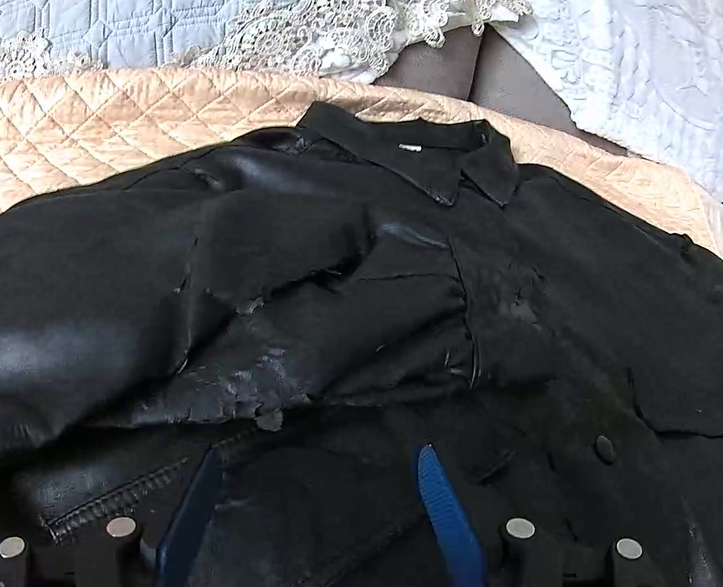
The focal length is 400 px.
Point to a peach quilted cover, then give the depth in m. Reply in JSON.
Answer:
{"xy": [64, 120], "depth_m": 0.237}

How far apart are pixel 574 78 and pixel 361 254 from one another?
39.7 centimetres

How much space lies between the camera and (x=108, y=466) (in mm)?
101

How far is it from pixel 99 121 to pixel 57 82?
0.06m

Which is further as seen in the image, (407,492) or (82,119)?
(82,119)

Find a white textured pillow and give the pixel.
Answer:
[667,30]

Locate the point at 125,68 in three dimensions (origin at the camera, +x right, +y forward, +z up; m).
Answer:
(-0.189, 0.254, 0.199)

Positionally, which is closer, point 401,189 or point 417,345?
point 417,345

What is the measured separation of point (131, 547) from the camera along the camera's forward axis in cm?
5.5

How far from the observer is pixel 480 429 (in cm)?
14.9

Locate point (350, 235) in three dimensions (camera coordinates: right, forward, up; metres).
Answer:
(-0.005, 0.207, 0.030)

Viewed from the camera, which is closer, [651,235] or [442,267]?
[442,267]

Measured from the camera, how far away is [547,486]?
133 mm

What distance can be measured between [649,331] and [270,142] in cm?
31.2

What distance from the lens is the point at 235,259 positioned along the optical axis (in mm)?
166

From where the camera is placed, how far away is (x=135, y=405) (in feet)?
0.40

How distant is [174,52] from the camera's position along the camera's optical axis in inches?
10.73

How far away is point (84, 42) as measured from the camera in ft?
0.78

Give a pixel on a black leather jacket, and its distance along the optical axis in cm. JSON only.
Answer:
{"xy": [388, 302], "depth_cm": 16.7}

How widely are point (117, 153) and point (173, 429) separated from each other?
0.25 meters
